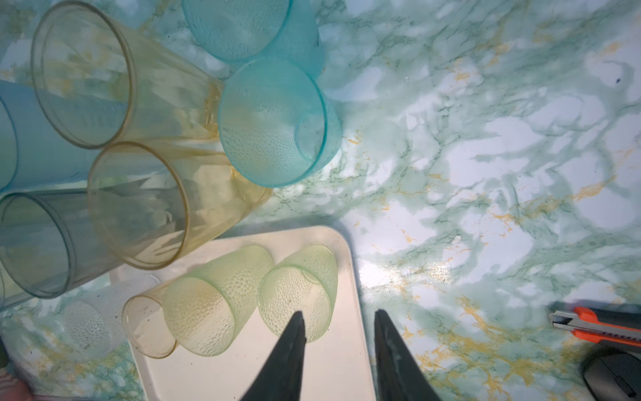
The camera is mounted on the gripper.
Judging by the picture, is the gripper right of the tray at (x=185, y=376) or left of it?
right

Hey, the place where the orange utility knife at (x=582, y=323) is: how would the tray at (x=185, y=376) have to move to get there, in the camera's left/right, up/down and forward/back? Report lengths in cm. Use signs: + is right and down and forward.
49.3, -14.9, -13.1

